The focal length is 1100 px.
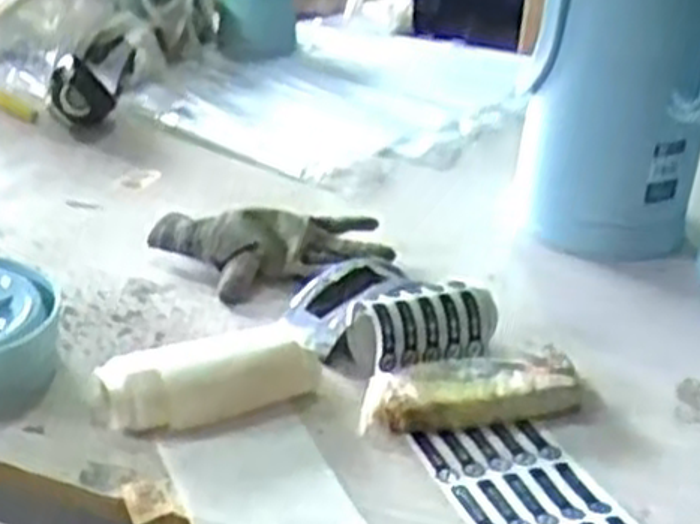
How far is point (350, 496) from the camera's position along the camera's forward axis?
26.26 inches

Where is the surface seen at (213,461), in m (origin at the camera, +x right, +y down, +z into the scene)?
(-0.086, 0.126, 0.684)

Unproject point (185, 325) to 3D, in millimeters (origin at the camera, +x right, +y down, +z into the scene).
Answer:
(-126, 49, 836)

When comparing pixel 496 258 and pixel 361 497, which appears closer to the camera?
pixel 361 497

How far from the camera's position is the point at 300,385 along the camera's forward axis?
75.1 cm

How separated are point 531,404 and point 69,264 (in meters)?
0.40

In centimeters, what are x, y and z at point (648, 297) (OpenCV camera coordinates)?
(24.6, 3.0, 93.2)

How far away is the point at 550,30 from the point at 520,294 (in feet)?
1.18

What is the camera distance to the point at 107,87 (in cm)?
121.2

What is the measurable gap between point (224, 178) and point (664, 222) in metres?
0.42

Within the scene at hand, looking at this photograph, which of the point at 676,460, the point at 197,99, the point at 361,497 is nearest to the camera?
the point at 361,497

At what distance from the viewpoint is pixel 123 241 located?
928 mm

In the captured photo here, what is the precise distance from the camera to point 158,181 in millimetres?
1059

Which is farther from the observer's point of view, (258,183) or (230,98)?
(230,98)

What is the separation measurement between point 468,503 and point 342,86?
727mm

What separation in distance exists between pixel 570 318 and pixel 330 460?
28.3 centimetres

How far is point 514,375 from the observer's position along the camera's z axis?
764 mm

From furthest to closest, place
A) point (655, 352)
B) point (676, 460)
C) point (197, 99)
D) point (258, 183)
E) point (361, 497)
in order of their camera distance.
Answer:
point (197, 99) → point (258, 183) → point (655, 352) → point (676, 460) → point (361, 497)

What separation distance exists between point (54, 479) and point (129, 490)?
0.162ft

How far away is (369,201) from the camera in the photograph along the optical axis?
44.65 inches

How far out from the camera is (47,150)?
3.632 ft

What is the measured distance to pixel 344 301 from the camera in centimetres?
82.1

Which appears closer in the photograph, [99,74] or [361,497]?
[361,497]
